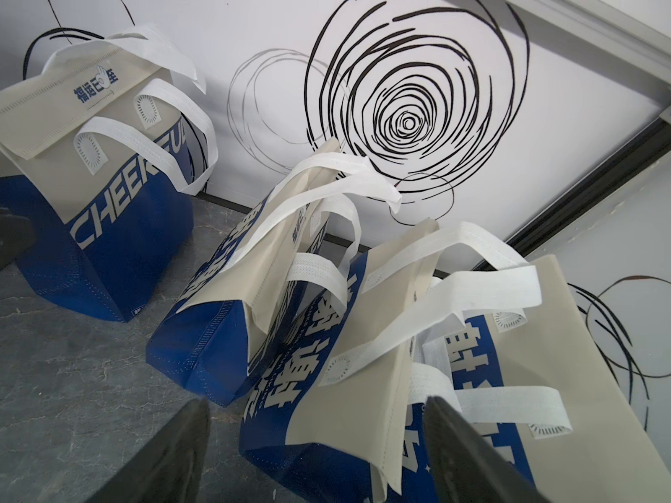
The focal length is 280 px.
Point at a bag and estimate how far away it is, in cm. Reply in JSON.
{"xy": [72, 145], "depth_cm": 22.1}
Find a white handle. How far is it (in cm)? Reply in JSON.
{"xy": [159, 88], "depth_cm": 28.9}
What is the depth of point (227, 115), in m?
0.471
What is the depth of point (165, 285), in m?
0.421
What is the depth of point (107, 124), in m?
0.241
